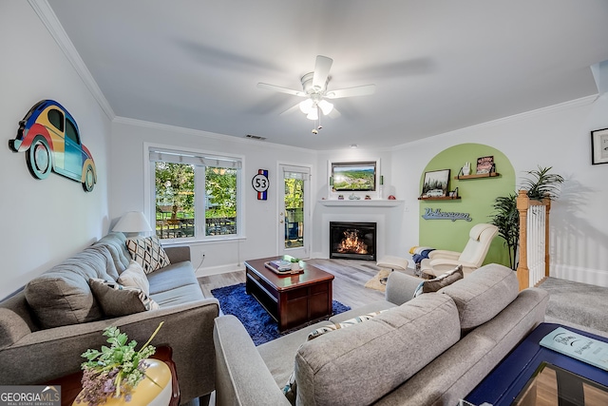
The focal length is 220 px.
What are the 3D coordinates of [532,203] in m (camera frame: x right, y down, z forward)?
(2.54, 0.01, 2.46)

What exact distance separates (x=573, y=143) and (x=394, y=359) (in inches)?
153

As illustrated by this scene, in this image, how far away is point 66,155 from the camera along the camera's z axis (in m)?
1.68

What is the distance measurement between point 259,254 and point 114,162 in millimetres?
2764

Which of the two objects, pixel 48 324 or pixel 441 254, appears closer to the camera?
pixel 48 324

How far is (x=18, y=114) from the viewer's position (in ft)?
3.99

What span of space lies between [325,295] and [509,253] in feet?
8.92

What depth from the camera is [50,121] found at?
1.47 metres

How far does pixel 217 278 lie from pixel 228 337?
290 centimetres

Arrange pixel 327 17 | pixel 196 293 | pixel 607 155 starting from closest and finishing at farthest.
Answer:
pixel 327 17
pixel 196 293
pixel 607 155

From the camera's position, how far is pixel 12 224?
3.86ft

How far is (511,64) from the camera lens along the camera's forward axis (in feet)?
6.42

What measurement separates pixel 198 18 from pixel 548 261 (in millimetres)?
4564

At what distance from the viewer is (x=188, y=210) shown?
3.86 metres

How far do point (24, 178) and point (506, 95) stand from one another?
4.25m

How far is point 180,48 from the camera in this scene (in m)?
1.77

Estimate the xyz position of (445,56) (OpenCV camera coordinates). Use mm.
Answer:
(1181, -1225, 1855)

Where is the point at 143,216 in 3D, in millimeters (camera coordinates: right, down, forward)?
(-2189, 182, 3031)

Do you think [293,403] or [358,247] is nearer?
[293,403]

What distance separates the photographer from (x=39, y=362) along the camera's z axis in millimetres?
959

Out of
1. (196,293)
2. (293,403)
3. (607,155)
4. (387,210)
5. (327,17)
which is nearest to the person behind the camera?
(293,403)

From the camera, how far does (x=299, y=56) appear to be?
1.85m

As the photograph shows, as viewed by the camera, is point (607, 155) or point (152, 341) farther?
point (607, 155)
